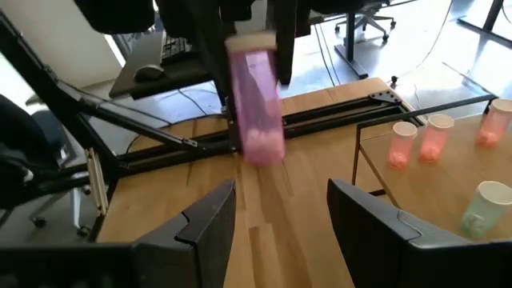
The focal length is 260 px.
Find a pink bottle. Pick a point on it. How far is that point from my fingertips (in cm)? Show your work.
Where the fingertips would meet: at (286, 188), depth ≈ 10.9 cm
Pink bottle: at (251, 48), depth ≈ 13.4 cm
Ahead = object depth − fingertip depth = 13.4 − 10.9 = 2.5 cm
Right of the fingertips ≈ -1.5 cm
Down from the fingertips ≈ -6.8 cm
Distance = √(ahead² + right² + down²) = √(2.5² + (-1.5)² + (-6.8)²) = 7.4 cm
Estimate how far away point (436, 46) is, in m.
2.53
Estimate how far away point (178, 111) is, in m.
0.84
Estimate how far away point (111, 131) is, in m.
0.72
